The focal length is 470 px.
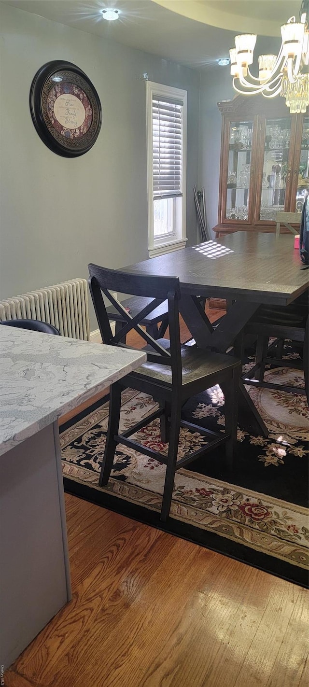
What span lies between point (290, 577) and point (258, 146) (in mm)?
3918

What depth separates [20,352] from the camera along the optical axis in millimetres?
1329

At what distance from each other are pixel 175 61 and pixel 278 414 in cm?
336

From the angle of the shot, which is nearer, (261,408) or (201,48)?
(261,408)

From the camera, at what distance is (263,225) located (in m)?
4.56

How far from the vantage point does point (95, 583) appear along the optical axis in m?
1.56

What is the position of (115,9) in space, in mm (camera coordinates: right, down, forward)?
(-233, -1996, 2809)

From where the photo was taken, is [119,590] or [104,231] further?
[104,231]

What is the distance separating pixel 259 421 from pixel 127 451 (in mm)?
690

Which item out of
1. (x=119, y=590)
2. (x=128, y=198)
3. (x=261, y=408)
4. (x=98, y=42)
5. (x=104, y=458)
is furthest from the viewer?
(x=128, y=198)

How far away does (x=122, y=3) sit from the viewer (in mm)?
2734

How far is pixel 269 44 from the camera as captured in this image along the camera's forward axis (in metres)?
4.13

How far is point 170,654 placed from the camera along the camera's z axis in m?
1.32

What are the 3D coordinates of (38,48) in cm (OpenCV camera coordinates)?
(-69, -177, 281)

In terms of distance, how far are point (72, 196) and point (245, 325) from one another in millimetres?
1686

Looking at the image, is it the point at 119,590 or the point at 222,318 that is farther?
the point at 222,318

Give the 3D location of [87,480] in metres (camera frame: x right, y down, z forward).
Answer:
(-0.30, 0.61, 2.09)

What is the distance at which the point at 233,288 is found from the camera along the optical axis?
194 centimetres

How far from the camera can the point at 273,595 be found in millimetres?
1507

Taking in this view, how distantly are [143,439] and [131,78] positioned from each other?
9.47ft

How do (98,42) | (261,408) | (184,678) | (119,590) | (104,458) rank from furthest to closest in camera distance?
(98,42), (261,408), (104,458), (119,590), (184,678)

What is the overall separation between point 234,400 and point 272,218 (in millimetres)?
2942

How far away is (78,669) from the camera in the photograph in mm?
1289
